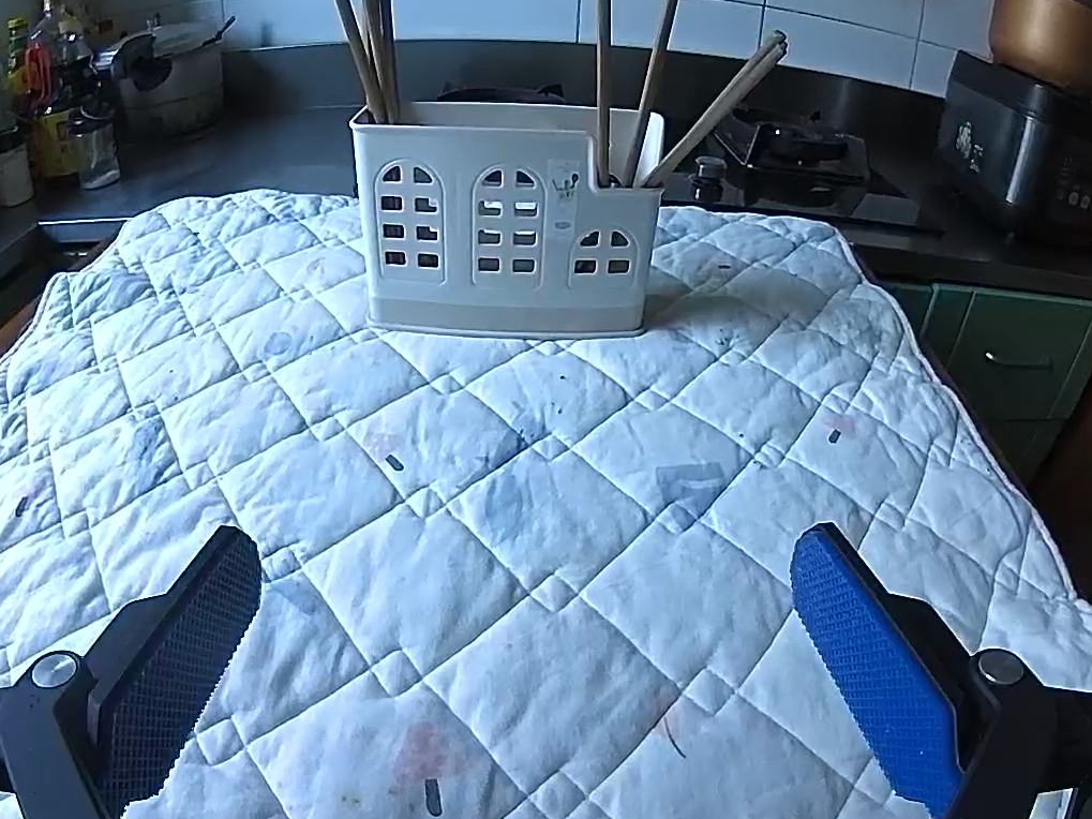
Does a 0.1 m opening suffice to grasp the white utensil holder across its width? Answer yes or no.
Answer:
No.
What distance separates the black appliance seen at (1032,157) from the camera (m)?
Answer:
0.677 m.
